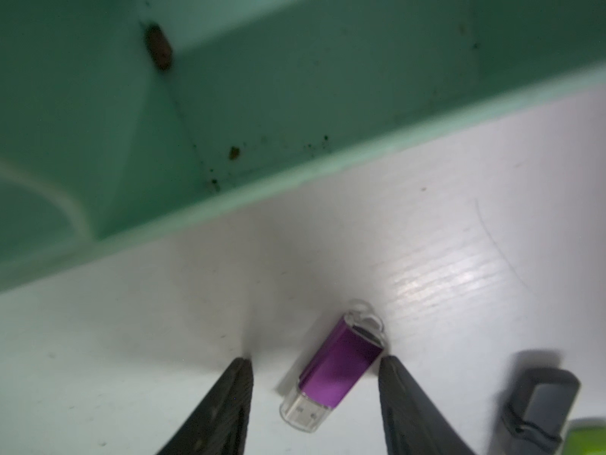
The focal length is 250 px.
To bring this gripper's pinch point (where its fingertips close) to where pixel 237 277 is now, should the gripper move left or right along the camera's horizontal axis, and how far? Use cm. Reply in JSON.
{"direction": "left", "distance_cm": 2.8}

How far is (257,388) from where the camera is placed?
3.99 inches

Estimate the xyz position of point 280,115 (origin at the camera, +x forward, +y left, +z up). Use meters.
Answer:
(0.069, 0.006, 0.028)

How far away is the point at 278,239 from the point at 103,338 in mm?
77

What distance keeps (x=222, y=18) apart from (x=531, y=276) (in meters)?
0.11

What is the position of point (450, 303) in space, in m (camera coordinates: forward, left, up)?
(0.083, -0.050, -0.024)

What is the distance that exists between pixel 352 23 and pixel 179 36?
43 millimetres

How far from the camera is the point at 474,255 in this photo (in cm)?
7.6

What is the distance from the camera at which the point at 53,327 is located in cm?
9.9

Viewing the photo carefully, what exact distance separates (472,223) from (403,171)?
26 millimetres

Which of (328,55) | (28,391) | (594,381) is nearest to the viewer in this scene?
(328,55)

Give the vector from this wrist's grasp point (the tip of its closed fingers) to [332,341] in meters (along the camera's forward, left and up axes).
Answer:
(-0.009, -0.004, 0.013)

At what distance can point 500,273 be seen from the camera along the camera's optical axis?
3.02 inches

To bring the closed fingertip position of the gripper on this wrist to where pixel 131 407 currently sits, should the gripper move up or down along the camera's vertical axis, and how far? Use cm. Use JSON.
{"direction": "down", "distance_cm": 1.9}

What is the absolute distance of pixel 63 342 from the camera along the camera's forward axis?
3.98 inches

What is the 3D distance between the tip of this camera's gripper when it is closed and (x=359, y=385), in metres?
0.02

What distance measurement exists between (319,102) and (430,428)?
0.08 metres

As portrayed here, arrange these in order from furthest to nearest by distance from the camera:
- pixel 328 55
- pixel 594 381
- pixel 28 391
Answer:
pixel 28 391 > pixel 594 381 > pixel 328 55

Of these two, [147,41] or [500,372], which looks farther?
[500,372]

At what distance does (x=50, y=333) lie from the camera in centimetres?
10.0

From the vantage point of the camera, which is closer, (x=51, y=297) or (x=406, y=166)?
(x=406, y=166)

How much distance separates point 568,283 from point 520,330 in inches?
0.82

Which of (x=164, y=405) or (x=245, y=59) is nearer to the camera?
(x=245, y=59)

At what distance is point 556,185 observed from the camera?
6.5 centimetres

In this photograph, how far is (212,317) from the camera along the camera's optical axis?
9.3 cm

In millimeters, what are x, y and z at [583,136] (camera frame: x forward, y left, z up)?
(61, -73, 22)

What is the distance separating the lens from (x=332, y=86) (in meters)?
0.07
